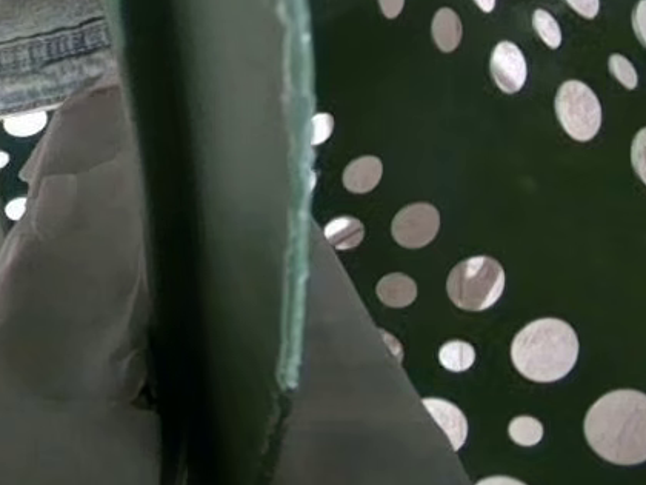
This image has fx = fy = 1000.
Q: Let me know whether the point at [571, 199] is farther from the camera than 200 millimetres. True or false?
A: true
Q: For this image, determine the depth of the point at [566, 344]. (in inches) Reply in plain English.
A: From the viewpoint of this photo, the point at [566, 344] is 10.2 inches away.
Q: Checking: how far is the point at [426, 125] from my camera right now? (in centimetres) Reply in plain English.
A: The camera sees the point at [426, 125] at a depth of 28.8 centimetres.
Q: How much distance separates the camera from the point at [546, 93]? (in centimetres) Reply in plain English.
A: The estimated depth of the point at [546, 93] from the camera is 26.5 centimetres.
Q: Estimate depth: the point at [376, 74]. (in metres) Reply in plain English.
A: The camera sees the point at [376, 74] at a depth of 0.299 metres.
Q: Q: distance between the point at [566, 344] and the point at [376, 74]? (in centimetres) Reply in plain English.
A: As the crow flies, the point at [566, 344] to the point at [376, 74] is 9.3 centimetres.
